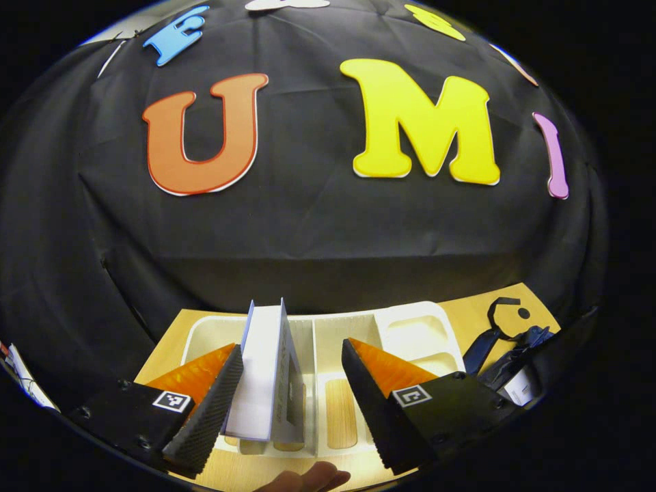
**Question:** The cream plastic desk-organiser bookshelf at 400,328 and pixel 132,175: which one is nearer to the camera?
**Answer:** The cream plastic desk-organiser bookshelf at 400,328 is in front.

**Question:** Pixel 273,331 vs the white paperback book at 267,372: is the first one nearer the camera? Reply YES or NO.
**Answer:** NO

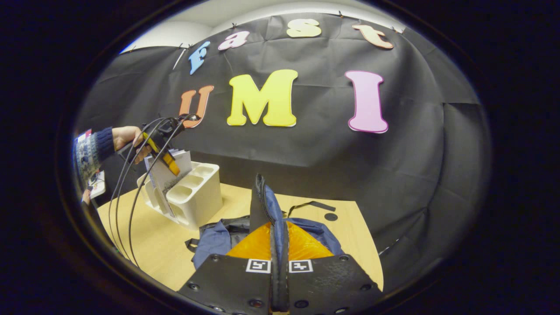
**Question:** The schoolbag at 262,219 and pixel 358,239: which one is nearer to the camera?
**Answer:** The schoolbag at 262,219 is in front.

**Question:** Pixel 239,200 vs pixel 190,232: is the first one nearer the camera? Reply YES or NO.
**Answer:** NO

